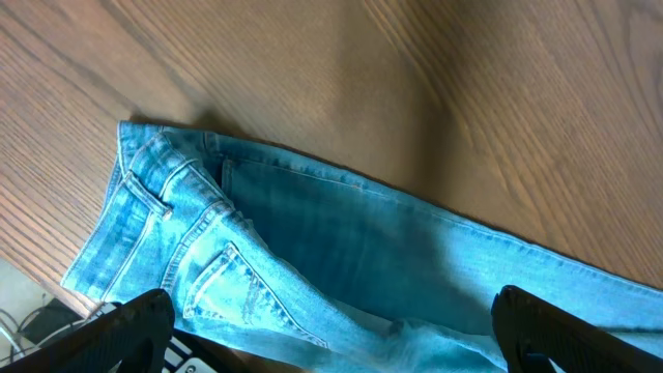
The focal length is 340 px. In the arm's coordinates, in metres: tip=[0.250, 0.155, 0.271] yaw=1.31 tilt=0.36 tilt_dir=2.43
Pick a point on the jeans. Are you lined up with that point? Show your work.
Jeans: at (325, 274)
Going straight down, the gripper lands at: (291, 182)
Error right in the picture ~ 0.038 m
Error up in the picture ~ -0.108 m
Picture right, in the arm's axes = (cos(yaw), sin(yaw)) = (cos(1.31), sin(1.31)) = (0.258, 0.966)
Picture up, in the arm's axes = (-sin(yaw), cos(yaw)) = (-0.966, 0.258)
Move = error right * picture right + error up * picture up = 0.038 * (0.258, 0.966) + (-0.108) * (-0.966, 0.258) = (0.114, 0.009) m
Goal = tip + move = (0.250, 0.155) + (0.114, 0.009) = (0.364, 0.164) m
Distance to move = sqrt(0.114**2 + 0.009**2) = 0.114 m
Lined up (within 0.02 m)? 0.114 >= 0.02, so no
